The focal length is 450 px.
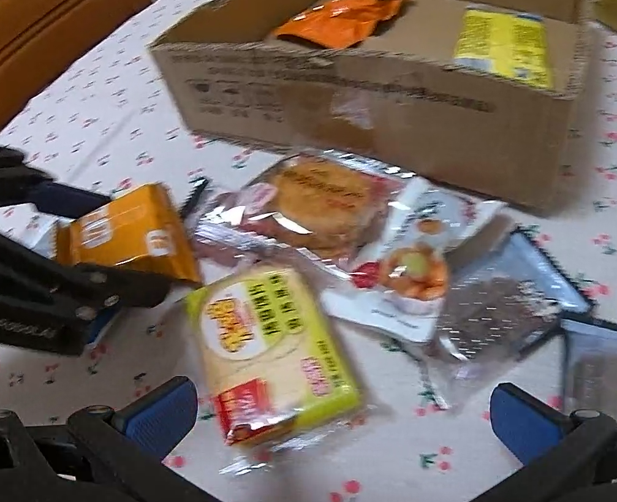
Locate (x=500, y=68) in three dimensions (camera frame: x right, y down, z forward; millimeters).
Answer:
(118, -117, 252)

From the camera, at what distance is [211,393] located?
18.5 cm

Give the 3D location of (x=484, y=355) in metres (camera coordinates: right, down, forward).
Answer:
(0.074, 0.044, 0.179)

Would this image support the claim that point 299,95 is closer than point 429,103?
No

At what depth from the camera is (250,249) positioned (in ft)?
0.73

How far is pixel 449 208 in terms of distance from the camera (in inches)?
8.54

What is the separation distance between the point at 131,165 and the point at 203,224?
123mm

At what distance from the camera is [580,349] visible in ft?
0.55

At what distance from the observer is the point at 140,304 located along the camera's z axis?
20.7cm

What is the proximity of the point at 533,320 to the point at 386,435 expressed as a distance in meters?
0.08

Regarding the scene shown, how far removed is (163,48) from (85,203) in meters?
0.11

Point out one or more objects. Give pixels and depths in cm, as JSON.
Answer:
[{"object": "yellow-green bread packet", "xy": [269, 348], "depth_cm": 19.0}]

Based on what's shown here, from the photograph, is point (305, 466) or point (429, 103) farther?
point (429, 103)

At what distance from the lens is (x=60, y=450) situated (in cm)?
7.7

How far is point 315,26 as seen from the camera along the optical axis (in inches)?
13.00

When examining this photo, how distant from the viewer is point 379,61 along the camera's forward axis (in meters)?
0.20

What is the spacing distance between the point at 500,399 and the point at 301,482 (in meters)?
0.09

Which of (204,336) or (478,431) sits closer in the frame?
(478,431)
